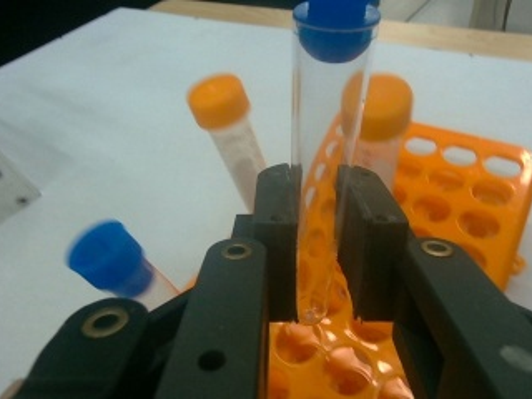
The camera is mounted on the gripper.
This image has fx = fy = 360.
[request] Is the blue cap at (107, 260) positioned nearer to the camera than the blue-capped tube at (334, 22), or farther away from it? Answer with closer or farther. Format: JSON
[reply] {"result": "farther"}
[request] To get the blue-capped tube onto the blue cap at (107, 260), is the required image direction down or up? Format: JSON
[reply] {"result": "down"}
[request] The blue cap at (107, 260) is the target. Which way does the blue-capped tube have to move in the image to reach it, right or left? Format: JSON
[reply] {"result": "left"}
